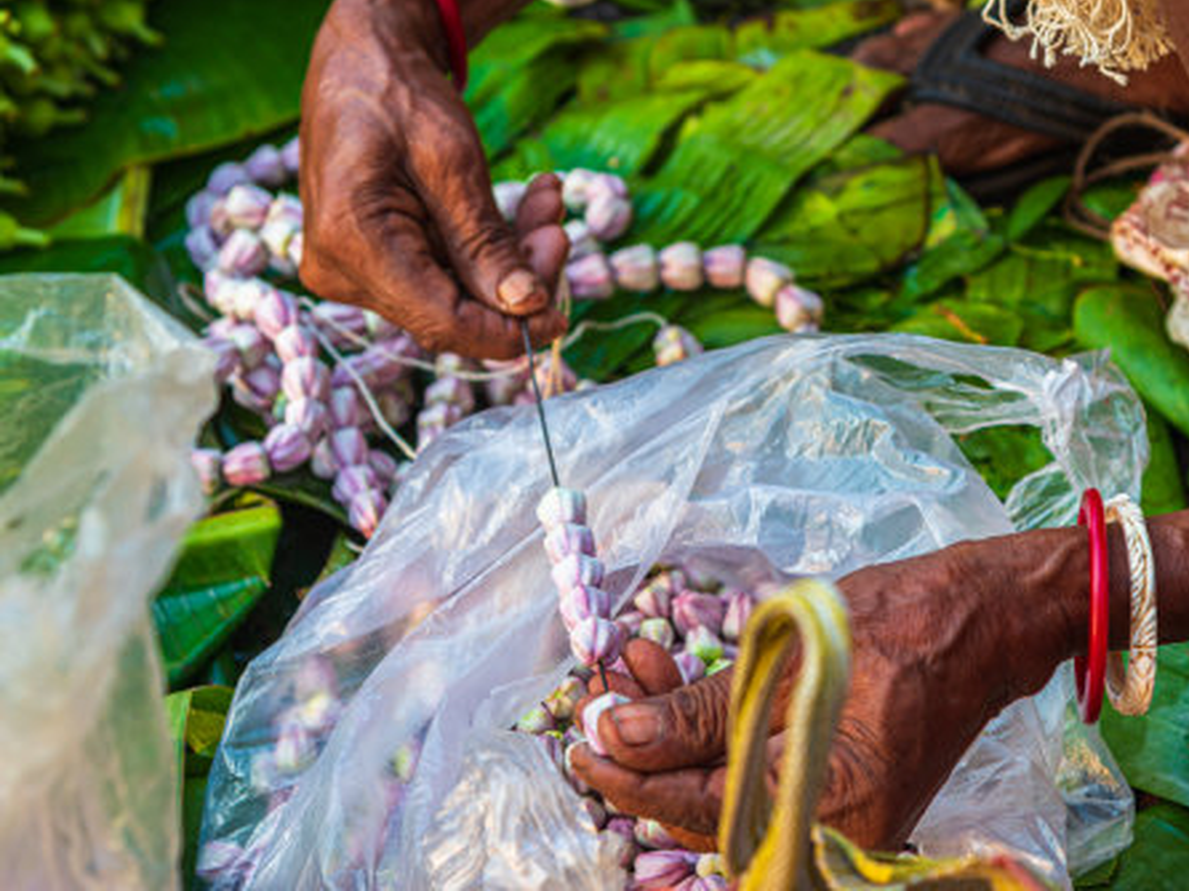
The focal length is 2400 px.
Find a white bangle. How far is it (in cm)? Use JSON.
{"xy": [1142, 614], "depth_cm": 65.5}
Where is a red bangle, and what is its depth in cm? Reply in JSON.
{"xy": [1094, 609], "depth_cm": 64.7}
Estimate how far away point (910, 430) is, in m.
0.78
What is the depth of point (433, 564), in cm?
75.2
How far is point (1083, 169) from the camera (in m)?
0.97
